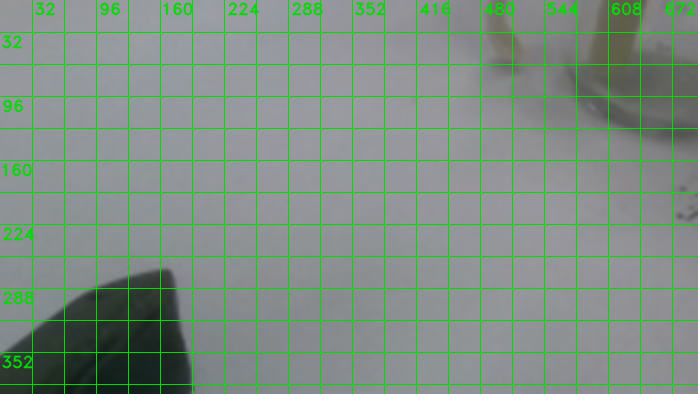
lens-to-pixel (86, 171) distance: 23.7 centimetres
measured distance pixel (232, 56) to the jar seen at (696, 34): 18.8 centimetres
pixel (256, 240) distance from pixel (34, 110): 11.7 centimetres
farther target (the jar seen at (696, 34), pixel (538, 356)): the jar seen at (696, 34)
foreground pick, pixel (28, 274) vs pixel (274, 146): pixel (28, 274)
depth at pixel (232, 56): 30.0 centimetres
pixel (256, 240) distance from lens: 20.9 centimetres
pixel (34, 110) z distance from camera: 26.8 centimetres
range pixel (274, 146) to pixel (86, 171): 6.4 centimetres
